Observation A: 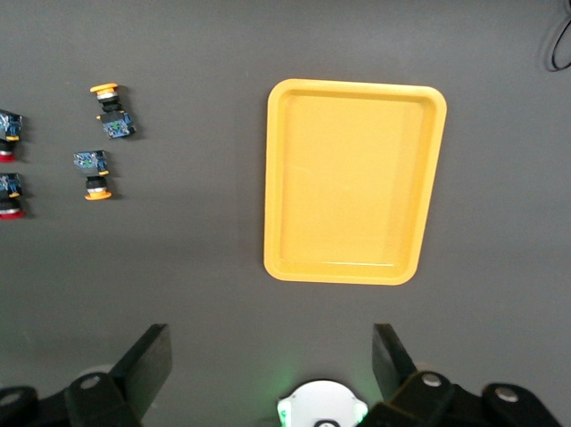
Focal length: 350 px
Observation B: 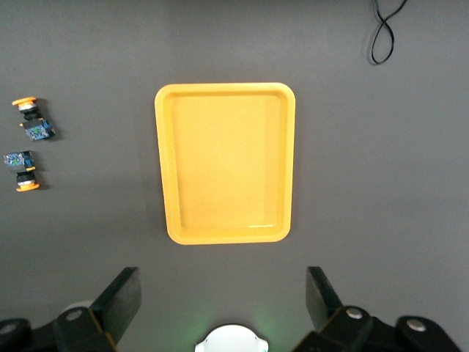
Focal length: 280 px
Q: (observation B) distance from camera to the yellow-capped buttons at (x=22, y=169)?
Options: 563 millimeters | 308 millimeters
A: 563 millimeters
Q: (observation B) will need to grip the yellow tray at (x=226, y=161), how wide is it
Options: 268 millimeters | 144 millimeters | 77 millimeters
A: 268 millimeters
